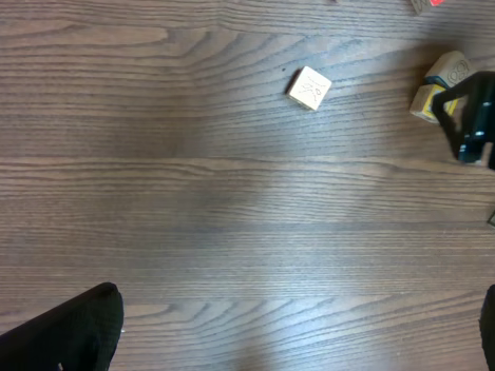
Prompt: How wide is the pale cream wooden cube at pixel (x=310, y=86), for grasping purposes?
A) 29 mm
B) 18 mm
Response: A) 29 mm

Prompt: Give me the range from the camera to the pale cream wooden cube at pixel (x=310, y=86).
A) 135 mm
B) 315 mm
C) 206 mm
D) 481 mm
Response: B) 315 mm

